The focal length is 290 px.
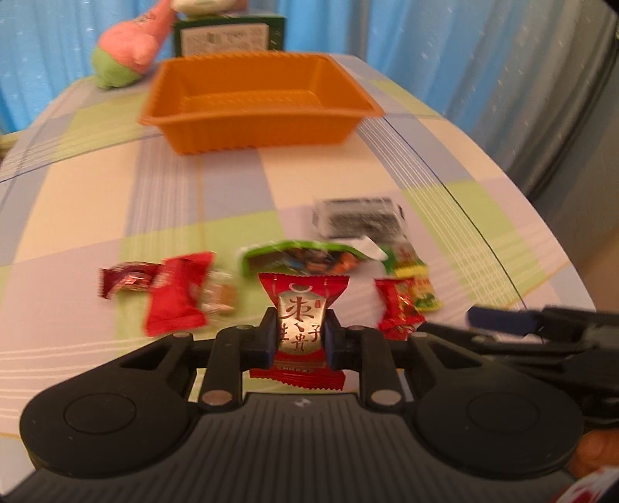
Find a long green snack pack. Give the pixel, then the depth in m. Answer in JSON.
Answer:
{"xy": [301, 260], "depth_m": 0.211}

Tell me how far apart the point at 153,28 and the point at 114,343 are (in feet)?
1.909

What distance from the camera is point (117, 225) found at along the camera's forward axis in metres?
0.235

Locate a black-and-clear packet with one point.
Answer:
(358,220)

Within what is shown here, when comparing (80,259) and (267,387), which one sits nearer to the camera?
(267,387)

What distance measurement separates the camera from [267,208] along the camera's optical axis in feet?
0.889

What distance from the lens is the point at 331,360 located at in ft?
0.318

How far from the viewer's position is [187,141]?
0.926ft

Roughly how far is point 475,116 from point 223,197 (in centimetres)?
107.1

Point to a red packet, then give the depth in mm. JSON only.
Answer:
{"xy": [176, 296], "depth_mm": 175}

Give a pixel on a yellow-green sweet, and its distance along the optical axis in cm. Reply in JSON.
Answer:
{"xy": [416, 282], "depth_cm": 22.1}

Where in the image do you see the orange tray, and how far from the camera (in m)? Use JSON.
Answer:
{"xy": [255, 127], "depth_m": 0.288}

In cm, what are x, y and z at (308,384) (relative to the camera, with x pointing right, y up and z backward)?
(0.3, -7.2, -13.8)

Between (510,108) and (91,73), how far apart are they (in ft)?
4.960

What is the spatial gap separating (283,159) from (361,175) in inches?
3.60

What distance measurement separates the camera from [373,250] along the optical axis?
22.0cm

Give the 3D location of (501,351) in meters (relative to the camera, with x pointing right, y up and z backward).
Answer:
(0.096, -0.051, -0.108)

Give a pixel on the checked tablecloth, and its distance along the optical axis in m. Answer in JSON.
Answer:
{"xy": [89, 201], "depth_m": 0.248}

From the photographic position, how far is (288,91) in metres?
0.430

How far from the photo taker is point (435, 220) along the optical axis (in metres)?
0.290

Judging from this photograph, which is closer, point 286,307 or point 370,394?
point 370,394

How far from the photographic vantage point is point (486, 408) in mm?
49

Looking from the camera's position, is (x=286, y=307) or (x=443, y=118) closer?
(x=286, y=307)
